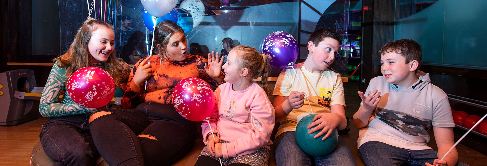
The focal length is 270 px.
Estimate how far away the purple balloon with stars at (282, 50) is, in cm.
183.9
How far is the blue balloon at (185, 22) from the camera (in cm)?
327.1
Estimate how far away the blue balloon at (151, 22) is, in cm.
259.2
